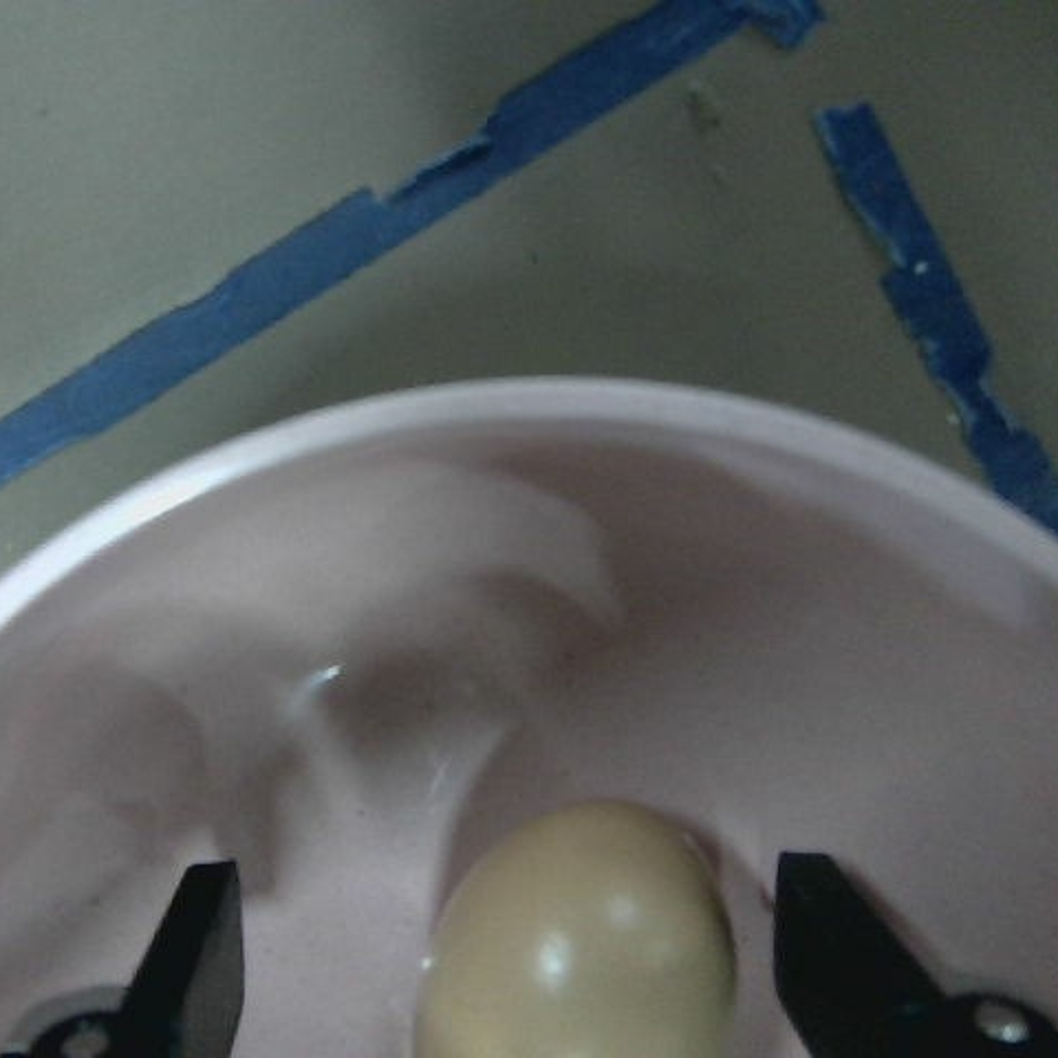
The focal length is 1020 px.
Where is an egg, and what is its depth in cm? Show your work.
Pixel: (580, 946)
Edge pixels: (437, 930), (728, 930)
Size in the image = 728 - 437 = 291 px
True size ≈ 4.5 cm
Depth = focal length · true size / size in the image = 1020 · 4.5 / 291 = 15.8 cm
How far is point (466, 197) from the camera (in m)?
0.15
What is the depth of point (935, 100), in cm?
14.8
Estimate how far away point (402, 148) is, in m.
0.15
